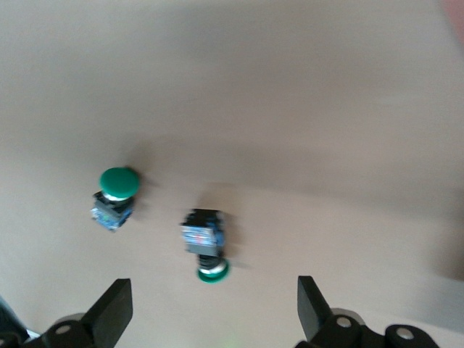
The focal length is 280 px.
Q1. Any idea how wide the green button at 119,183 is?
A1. 3.7cm

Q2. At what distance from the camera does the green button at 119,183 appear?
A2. 28.6cm

